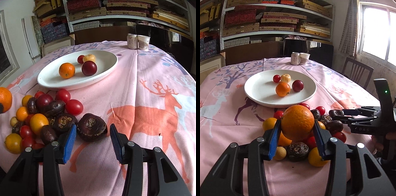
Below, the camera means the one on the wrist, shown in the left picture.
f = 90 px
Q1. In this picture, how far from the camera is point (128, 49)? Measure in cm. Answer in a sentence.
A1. Seen from the camera, point (128, 49) lies at a depth of 45.0cm.

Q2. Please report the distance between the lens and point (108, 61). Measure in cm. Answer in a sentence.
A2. Point (108, 61) appears at a camera distance of 28.4cm.

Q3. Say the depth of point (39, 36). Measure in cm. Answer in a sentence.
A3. In camera coordinates, point (39, 36) has a depth of 116.3cm.

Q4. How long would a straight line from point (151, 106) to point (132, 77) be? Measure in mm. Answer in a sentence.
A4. The vector from point (151, 106) to point (132, 77) has a length of 102mm.

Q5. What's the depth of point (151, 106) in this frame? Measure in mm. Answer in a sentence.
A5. The camera sees point (151, 106) at a depth of 152mm.

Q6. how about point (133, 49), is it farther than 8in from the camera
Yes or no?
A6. Yes.

